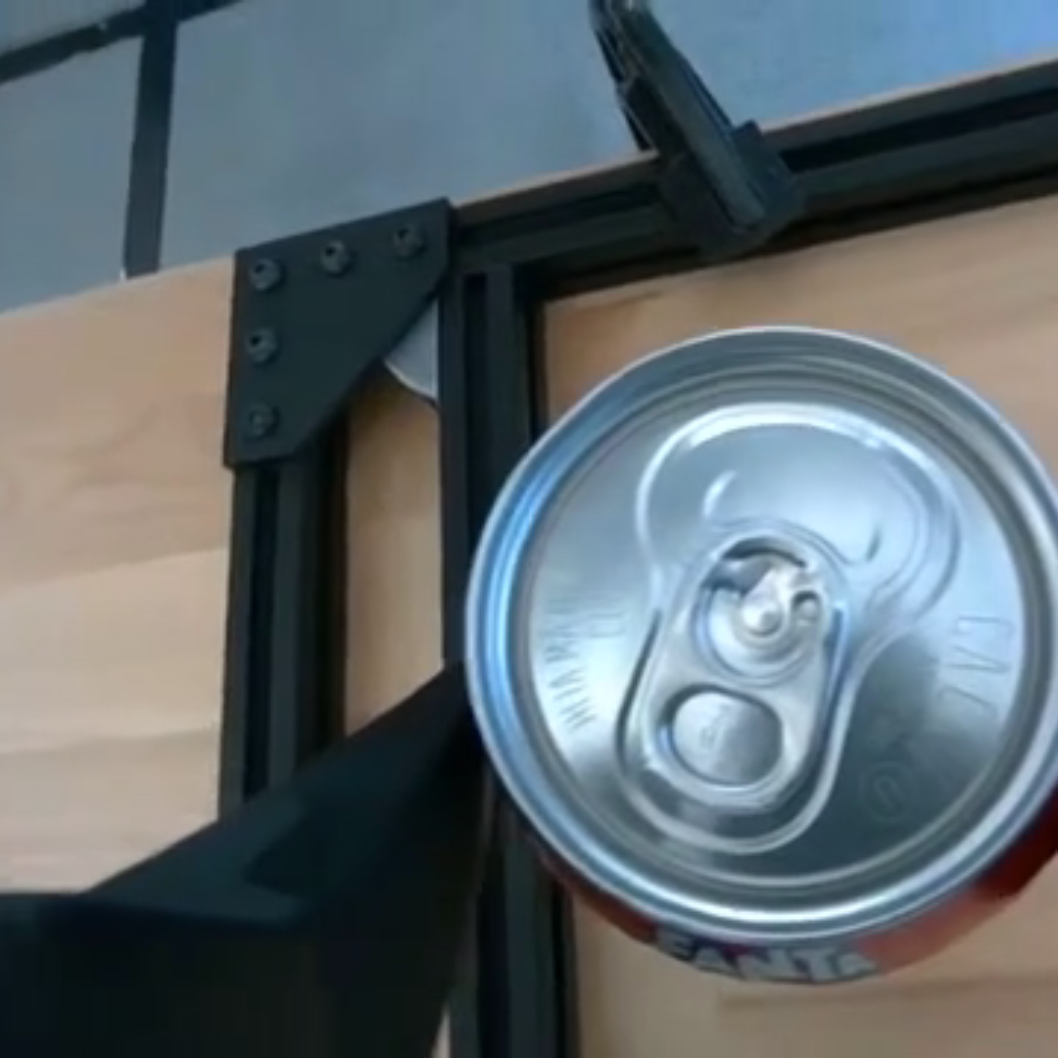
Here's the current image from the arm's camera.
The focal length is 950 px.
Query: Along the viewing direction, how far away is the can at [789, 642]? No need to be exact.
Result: 3 in
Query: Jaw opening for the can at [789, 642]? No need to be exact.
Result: 2 in
